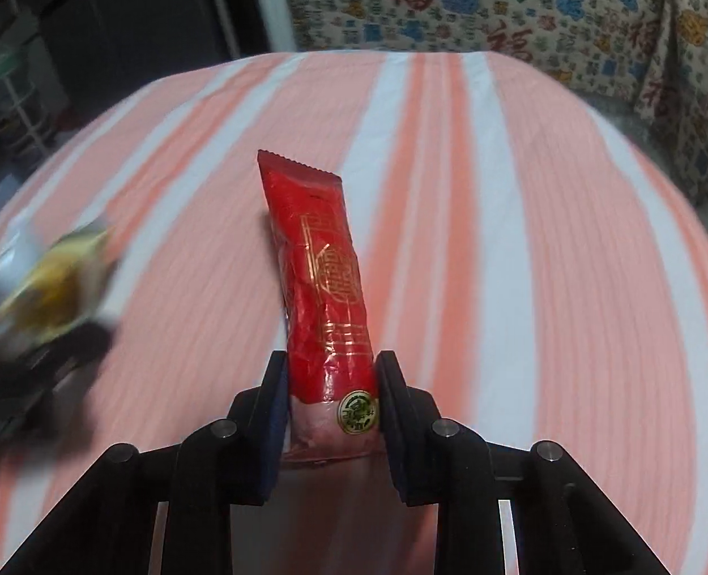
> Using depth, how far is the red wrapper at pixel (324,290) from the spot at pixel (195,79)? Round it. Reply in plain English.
I get 34 cm.
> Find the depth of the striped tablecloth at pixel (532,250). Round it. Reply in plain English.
Somewhere near 15 cm.
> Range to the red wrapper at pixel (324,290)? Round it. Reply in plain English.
It's 12 cm away.
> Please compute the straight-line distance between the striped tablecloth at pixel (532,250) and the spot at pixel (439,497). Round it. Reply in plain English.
The distance is about 13 cm.
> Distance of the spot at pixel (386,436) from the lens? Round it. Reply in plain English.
10 cm, roughly.
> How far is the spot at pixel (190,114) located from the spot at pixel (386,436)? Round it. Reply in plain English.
Best guess: 29 cm.
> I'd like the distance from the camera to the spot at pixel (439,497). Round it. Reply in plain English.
It's roughly 7 cm from the lens.
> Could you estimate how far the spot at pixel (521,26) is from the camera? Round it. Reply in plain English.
58 cm or so.
